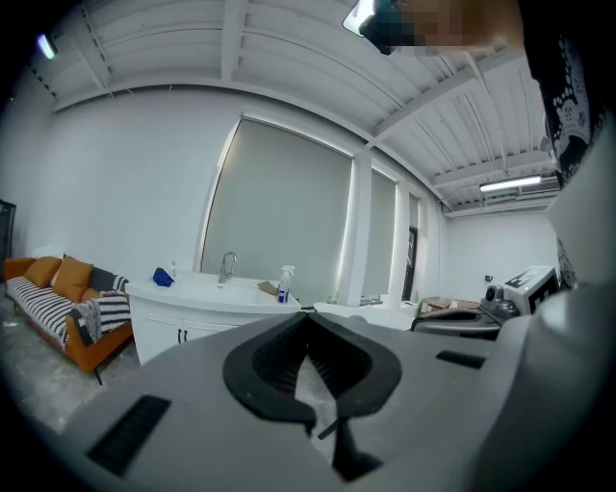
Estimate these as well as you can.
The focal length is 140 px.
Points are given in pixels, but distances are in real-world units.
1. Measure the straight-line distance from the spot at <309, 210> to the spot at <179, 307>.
144 centimeters
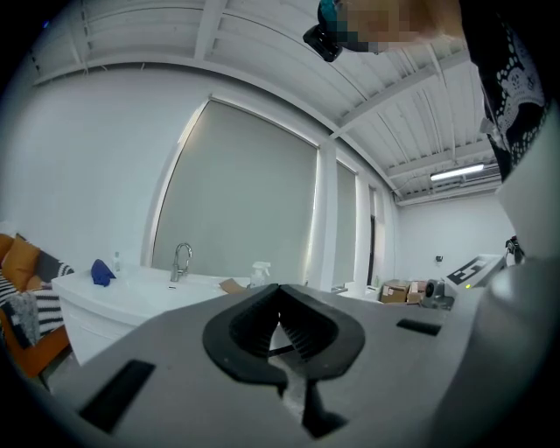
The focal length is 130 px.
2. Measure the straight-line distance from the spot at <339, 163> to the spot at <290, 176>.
112 centimeters
